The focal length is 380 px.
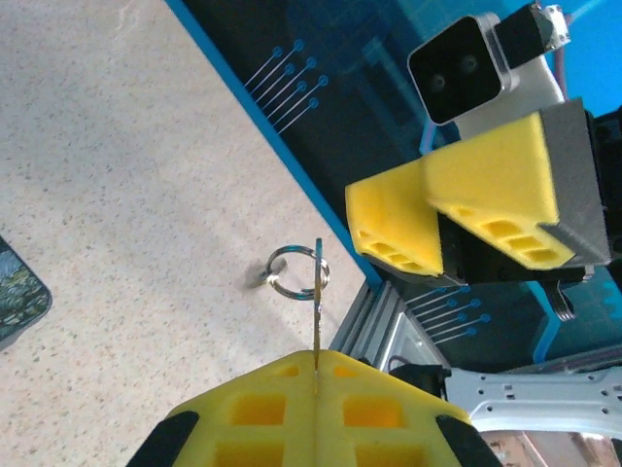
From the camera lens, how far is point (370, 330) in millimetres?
653

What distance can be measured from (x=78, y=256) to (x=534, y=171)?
379 mm

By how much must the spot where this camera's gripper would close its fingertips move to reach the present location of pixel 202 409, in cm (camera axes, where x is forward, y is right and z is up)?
(-2.9, -2.0, 0.4)

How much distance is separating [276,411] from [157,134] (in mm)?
498

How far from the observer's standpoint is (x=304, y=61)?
664 millimetres

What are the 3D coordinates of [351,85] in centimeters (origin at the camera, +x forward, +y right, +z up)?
(64.9, 6.9, 25.4)

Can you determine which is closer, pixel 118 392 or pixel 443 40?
pixel 443 40

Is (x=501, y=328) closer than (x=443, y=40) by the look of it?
No

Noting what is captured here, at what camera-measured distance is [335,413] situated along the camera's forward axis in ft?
0.21

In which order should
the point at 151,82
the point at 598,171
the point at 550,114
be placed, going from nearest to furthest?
the point at 550,114 < the point at 598,171 < the point at 151,82

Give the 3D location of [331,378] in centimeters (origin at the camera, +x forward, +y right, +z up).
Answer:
(7.5, 0.4, -2.9)

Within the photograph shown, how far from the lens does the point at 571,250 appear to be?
0.392 feet

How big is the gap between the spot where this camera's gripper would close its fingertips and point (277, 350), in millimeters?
408

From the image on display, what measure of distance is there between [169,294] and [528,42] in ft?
1.24

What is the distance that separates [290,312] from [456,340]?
1.364 ft

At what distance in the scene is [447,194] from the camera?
0.373 feet

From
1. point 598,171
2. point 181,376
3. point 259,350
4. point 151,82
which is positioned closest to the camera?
point 598,171

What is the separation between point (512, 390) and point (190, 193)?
1.471ft

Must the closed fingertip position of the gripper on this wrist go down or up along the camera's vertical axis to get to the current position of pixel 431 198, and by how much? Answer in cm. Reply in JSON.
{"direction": "up", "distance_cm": 4.5}

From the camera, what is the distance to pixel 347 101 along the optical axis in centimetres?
66.3

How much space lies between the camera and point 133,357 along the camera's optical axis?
35.1 cm

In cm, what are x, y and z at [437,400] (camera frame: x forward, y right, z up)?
(6.8, 2.3, -3.0)

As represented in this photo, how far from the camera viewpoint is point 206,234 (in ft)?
1.58

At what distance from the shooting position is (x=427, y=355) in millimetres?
750

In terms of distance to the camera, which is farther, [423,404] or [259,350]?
[259,350]

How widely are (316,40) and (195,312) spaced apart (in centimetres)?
49.2

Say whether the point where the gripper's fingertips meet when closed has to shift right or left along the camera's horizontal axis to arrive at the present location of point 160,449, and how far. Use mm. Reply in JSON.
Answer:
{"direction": "left", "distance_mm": 23}
